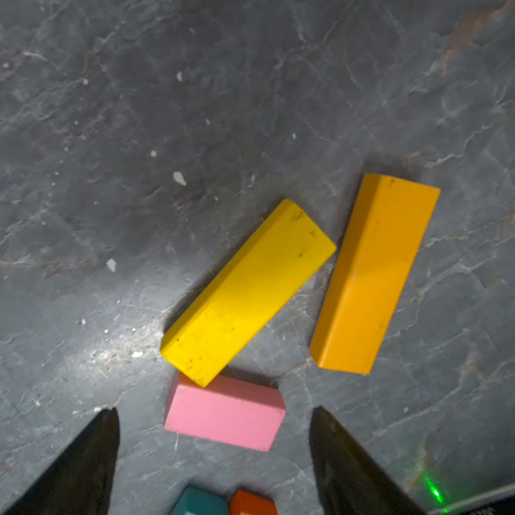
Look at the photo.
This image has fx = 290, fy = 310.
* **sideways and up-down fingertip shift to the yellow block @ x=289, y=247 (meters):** right 0.030, then up 0.033
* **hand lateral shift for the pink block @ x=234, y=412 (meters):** right 0.007
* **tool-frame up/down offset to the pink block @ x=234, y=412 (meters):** down 0.049
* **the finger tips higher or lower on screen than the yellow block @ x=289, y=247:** lower
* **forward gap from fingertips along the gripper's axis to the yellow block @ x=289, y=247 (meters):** 0.056
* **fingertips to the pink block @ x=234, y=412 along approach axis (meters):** 0.041
